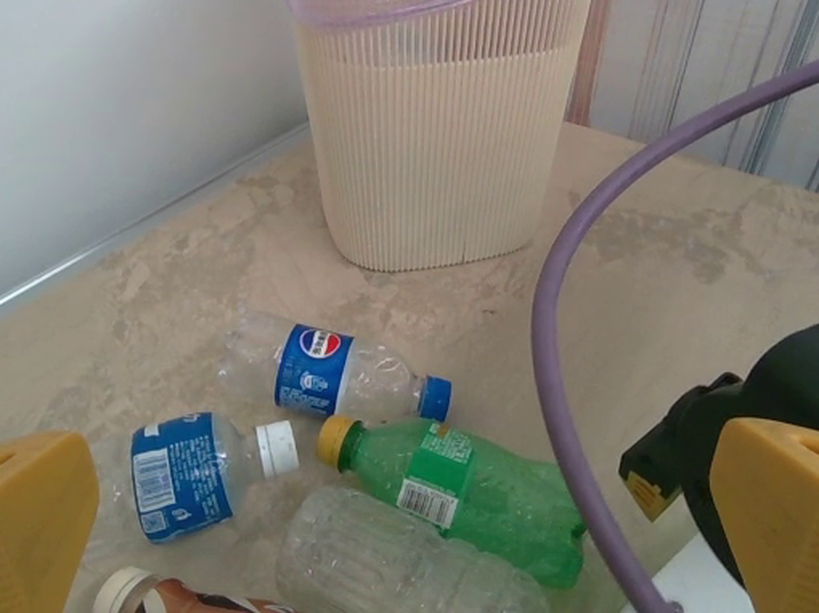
is the claw on the right of the bin seen at (439, 52)? Answer yes or no.
no
For the gripper to line itself up with the Pepsi bottle seen at (326, 373), does it need to move left or right?
left
In this photo, which way must the bin seen at (439, 52) travel vertically to reach the Pepsi bottle seen at (326, 373): up or down?
down
